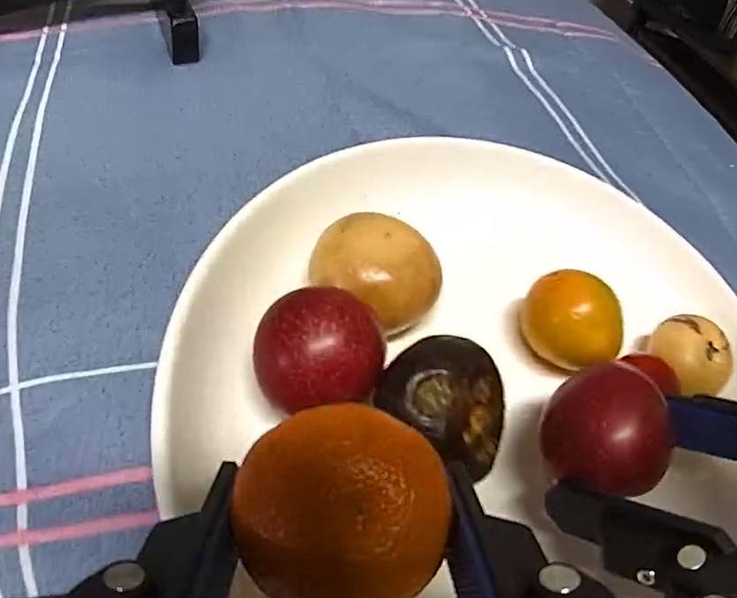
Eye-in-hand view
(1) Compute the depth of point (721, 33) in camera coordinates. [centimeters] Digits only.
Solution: 95.2
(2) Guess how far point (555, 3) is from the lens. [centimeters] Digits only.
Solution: 44.6
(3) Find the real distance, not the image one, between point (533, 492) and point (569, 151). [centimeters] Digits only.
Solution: 20.8
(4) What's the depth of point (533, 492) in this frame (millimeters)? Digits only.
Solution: 171
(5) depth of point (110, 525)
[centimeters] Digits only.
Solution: 13.6
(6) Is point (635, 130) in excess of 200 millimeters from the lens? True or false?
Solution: true
